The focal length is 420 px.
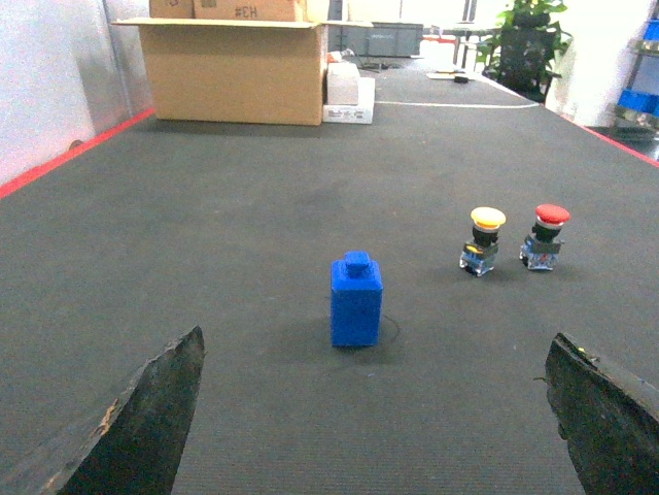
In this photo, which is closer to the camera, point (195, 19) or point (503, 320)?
point (503, 320)

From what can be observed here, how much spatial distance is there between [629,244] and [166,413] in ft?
2.23

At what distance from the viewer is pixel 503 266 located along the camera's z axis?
0.53 m

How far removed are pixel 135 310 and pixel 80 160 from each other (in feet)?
1.89

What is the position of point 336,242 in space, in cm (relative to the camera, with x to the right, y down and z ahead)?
(-0.4, -2.1, 58.0)

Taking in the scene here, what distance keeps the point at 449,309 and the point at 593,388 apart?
14.98 inches

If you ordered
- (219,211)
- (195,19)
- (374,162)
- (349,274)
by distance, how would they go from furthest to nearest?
(195,19) > (374,162) > (219,211) > (349,274)

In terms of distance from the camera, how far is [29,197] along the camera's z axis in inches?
27.43

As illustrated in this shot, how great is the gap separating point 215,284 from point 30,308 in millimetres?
192

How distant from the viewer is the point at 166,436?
0.08 meters

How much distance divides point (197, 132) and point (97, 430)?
3.549ft

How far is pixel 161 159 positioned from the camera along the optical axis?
87.0cm

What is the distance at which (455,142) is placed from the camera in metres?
1.03

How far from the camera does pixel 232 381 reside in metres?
0.36

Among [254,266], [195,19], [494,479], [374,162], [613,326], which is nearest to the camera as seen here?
[494,479]

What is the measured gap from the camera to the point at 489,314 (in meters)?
0.45

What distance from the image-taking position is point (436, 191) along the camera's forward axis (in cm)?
75.5

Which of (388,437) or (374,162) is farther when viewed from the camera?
(374,162)

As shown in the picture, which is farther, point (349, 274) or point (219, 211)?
point (219, 211)

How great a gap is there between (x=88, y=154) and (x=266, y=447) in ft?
2.75

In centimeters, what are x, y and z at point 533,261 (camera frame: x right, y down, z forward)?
(24.4, 0.4, 51.8)

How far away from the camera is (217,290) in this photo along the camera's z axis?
478mm

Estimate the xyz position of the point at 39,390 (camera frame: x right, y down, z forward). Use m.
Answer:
(-0.254, 0.113, 0.352)
